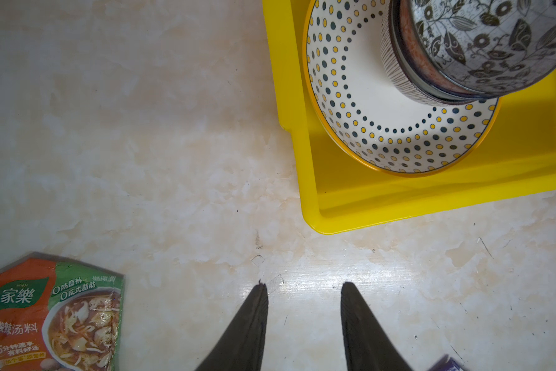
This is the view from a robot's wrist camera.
To grasp the dotted plate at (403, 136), the jaws have to slide right.
Ignoring sideways offset, the green-orange seasoning packet is ahead of the fingertips along the gripper's pointing direction by 8.5 cm.
The camera's distance to the dotted plate comes out to 22.2 cm.
Lining my fingers up with the green-orange seasoning packet takes a sideways move of 25.1 cm left.
The gap from the gripper tips to the yellow plastic bin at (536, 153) is around 36.2 cm.
